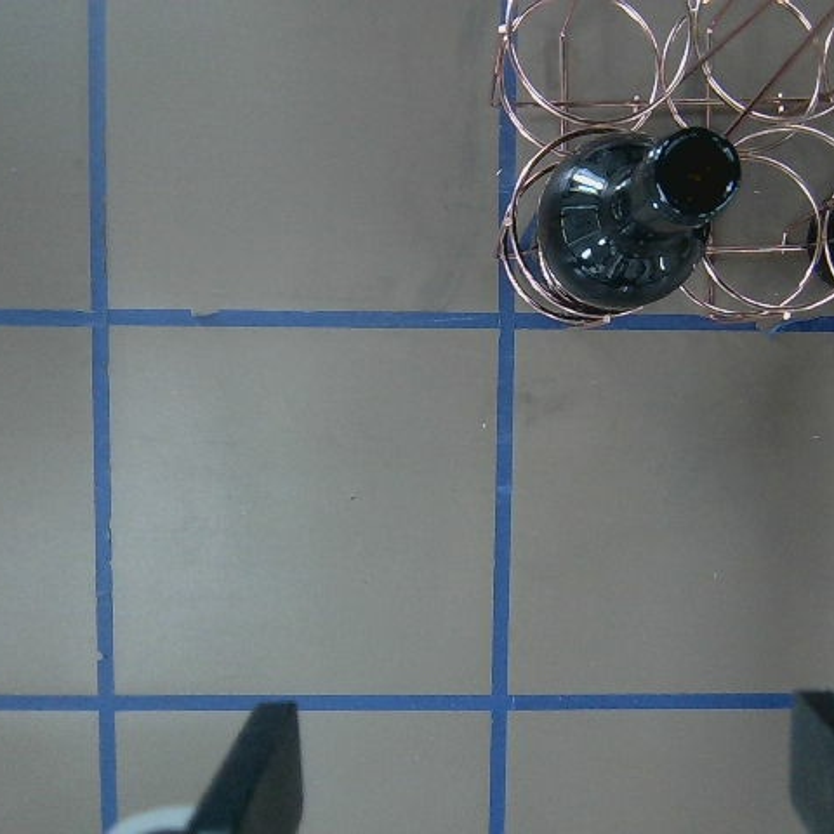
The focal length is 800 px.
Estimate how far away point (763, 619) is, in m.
0.51
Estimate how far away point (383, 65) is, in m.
0.47
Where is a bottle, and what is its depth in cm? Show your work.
Position in the image: (617, 259)
Endpoints: (556, 168), (704, 246)
Size in the image = √((704 − 556)² + (246 − 168)²) = 167 px
Real size ≈ 6.7 cm
Depth = focal length × real size ÷ size in the image = 800 × 6.7 ÷ 167 = 32.1 cm
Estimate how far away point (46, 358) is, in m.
0.48
